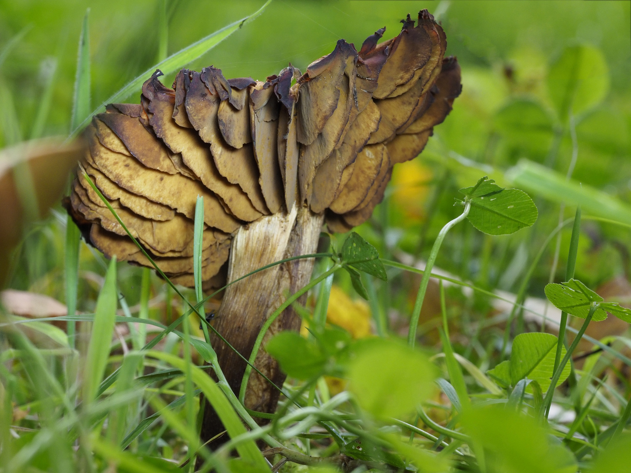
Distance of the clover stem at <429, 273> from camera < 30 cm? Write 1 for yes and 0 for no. 1
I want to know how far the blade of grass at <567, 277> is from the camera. Looks like 13.4 cm.
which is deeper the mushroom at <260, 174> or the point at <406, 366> That's the mushroom at <260, 174>.
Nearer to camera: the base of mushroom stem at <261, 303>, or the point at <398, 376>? That's the point at <398, 376>.
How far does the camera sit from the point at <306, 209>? 15.0 cm or so.
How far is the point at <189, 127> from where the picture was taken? Roughly 13.7 cm from the viewpoint.
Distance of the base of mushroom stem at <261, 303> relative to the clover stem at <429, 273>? About 4.0 cm apart.
